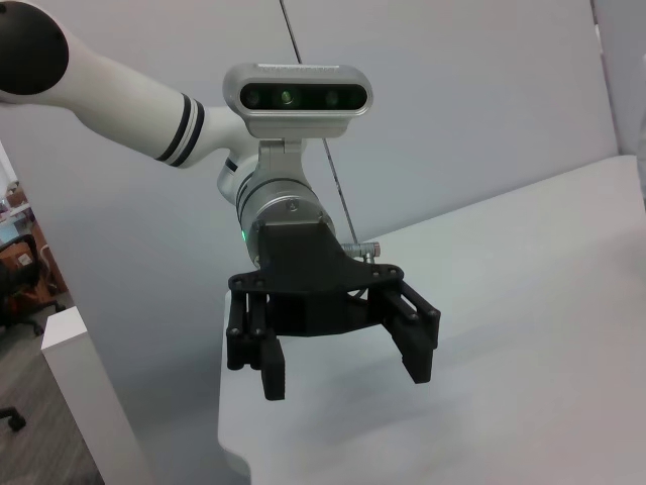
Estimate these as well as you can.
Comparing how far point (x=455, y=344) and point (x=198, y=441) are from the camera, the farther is point (x=198, y=441).
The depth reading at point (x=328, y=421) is 43.6 centimetres.
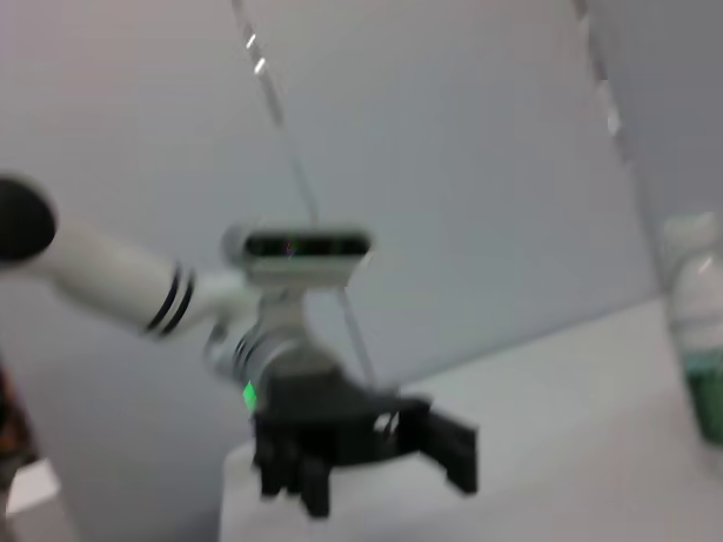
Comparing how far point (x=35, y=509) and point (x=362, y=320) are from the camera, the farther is point (x=35, y=509).
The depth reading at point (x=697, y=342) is 44.3 centimetres.
